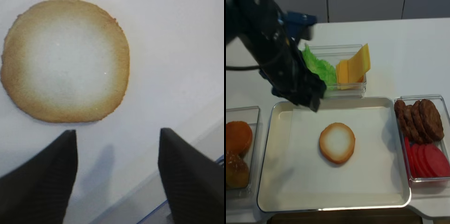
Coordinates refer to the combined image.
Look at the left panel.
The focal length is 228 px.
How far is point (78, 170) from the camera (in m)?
0.211
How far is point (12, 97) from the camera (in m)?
0.173
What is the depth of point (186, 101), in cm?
21.2
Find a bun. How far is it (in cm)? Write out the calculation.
Pixel: (66, 61)
Edges: (2, 61), (129, 61)
Size in pixels = 129 − 2 = 127 px
Actual size ≈ 9.4 cm
Distance = focal length × actual size / size in pixels = 228 × 9.4 / 127 = 16.9 cm
